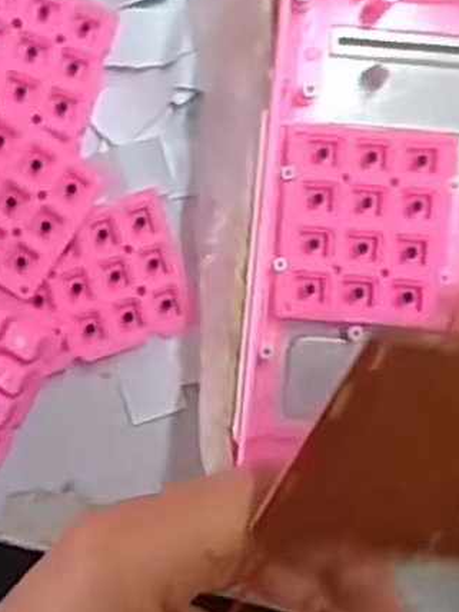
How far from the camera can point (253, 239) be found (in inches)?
10.72

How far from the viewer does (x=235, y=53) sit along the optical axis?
28.1cm

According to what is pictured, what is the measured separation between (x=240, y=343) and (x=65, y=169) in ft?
0.267

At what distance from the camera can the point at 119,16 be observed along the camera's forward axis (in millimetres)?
296

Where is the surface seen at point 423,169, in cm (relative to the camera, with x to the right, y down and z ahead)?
(5.9, -4.2, 27.5)

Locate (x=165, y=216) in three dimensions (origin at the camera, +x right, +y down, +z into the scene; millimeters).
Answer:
(-23, -31, 303)

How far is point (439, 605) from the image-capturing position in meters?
0.285

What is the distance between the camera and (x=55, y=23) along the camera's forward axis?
289 millimetres

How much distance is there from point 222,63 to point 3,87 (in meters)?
0.073

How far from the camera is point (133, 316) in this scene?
0.990 feet

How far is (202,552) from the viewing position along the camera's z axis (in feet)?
0.698

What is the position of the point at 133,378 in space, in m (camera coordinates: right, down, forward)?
(-0.034, 0.026, 0.309)

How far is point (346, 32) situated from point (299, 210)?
0.058m

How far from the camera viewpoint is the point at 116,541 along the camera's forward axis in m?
0.209

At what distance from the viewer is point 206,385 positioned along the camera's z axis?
279 millimetres

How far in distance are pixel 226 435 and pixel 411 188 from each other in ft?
0.314

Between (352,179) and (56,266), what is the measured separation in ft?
0.337

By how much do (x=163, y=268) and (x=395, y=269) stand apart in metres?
0.078
